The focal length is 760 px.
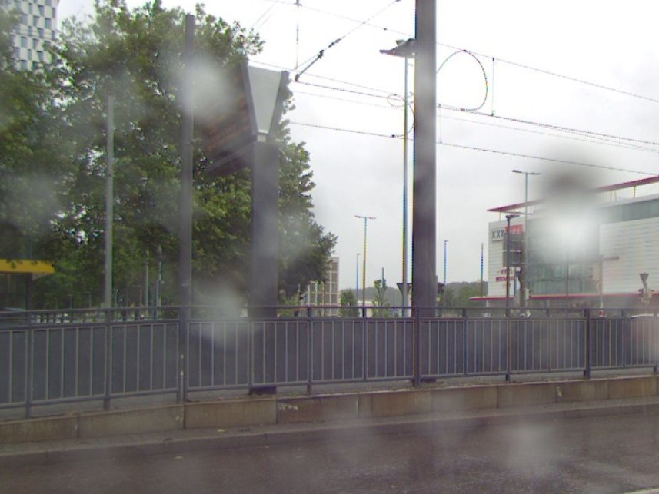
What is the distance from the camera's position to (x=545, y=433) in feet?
31.8

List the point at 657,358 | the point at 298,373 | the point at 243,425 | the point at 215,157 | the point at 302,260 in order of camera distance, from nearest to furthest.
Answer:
the point at 243,425 < the point at 298,373 < the point at 215,157 < the point at 657,358 < the point at 302,260

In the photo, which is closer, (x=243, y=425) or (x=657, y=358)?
(x=243, y=425)

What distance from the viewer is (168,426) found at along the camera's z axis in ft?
24.6

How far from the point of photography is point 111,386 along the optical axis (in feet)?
24.9

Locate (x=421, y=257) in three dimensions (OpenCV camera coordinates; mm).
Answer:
(1189, 132, 9638)

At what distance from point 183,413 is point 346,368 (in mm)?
1939

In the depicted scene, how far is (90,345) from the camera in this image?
761 cm

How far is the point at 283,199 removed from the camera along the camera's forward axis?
40658mm

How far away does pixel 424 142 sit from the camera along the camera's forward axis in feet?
32.3

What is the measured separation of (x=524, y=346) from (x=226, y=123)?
4.68 m

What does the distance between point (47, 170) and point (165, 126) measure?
7.82 meters

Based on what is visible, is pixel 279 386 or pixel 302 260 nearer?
pixel 279 386

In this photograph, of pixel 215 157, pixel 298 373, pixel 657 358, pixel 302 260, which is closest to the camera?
pixel 298 373

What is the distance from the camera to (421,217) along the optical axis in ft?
32.1

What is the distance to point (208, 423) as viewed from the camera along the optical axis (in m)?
7.81

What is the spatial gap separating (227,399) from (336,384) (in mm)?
1344

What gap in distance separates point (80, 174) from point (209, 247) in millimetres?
6756

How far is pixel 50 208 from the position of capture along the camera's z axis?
36.6m

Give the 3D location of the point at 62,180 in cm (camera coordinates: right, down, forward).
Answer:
(-1221, -290, 3677)

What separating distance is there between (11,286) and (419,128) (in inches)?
1972

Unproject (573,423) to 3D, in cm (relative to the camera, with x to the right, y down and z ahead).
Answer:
(328, 228, 979)

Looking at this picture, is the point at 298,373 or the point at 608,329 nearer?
the point at 298,373
